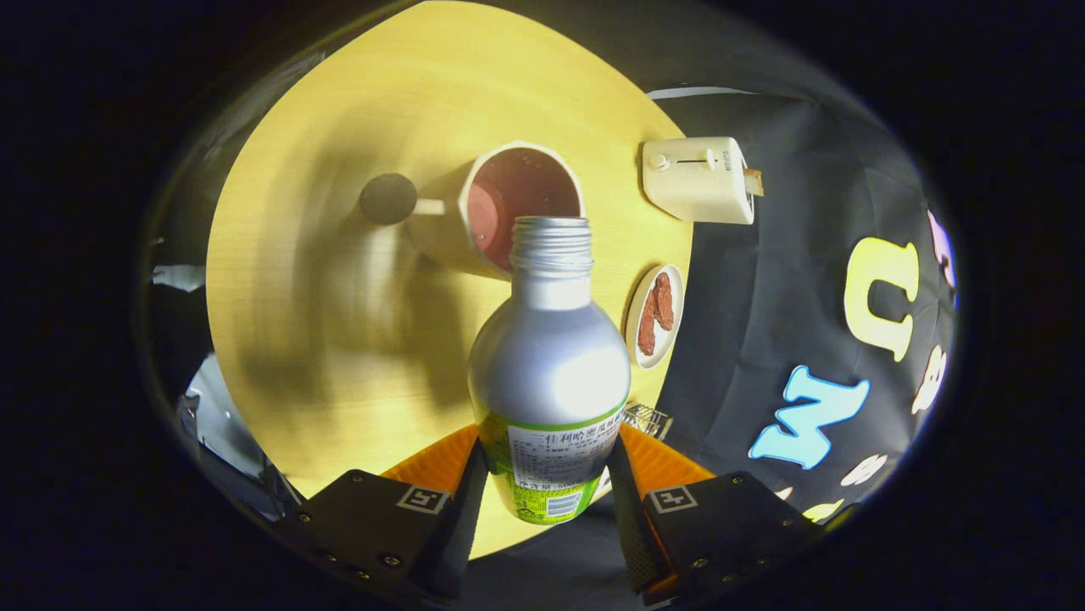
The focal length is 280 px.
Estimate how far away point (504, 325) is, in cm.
9.0
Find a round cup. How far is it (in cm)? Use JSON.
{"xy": [521, 208], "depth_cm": 18.4}
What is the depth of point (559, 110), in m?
0.247
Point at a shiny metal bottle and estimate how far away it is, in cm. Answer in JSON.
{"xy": [549, 365], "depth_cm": 8.2}
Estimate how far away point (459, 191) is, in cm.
10.4
